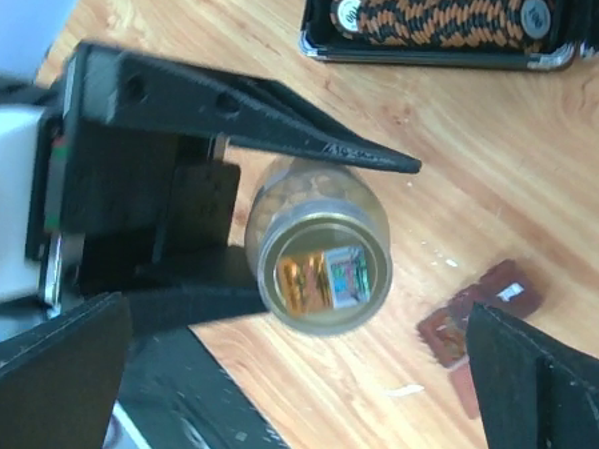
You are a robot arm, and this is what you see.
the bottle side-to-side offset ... 0.6 centimeters to the right
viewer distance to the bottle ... 16.5 centimeters
